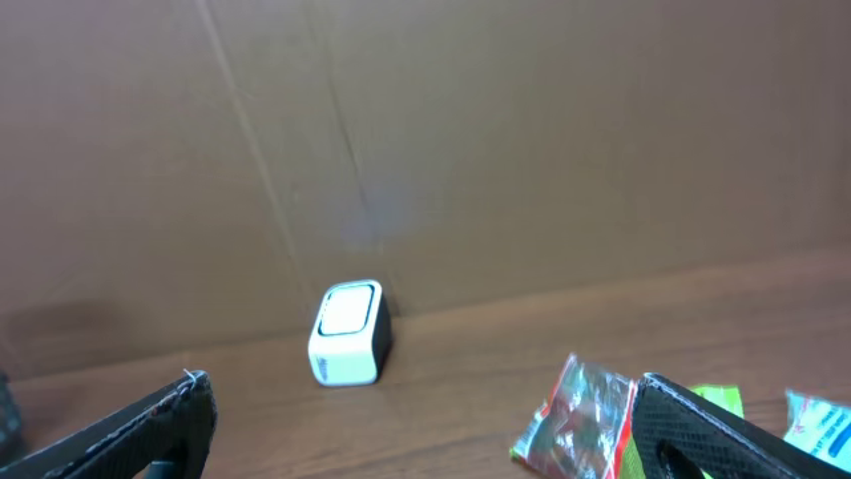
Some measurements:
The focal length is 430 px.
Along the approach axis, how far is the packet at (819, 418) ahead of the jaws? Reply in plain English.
Projected onto the approach axis, the distance from the fingertips to the packet at (819, 418) comes to 6.3 inches.

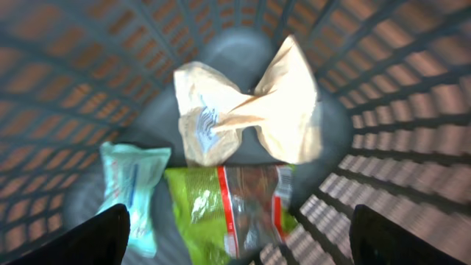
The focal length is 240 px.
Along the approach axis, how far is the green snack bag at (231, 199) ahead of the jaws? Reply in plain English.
Projected onto the approach axis, the distance from the fingertips to the green snack bag at (231, 199) comes to 5.7 inches.

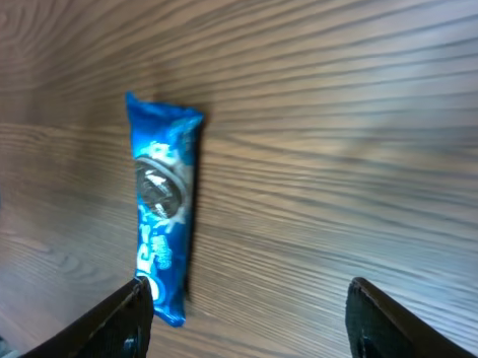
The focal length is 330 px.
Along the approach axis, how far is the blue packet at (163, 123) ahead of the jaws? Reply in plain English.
Projected onto the approach axis, the distance from the fingertips to the blue packet at (163, 123) comes to 5.8 inches.

